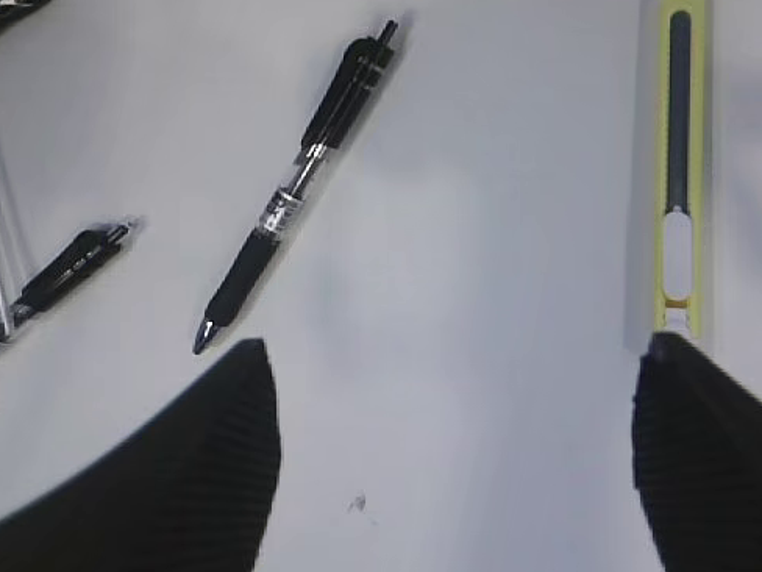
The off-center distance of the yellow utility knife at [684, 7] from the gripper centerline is 8.0cm right.
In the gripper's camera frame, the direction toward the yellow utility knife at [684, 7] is up.
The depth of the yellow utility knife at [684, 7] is 25.1cm.
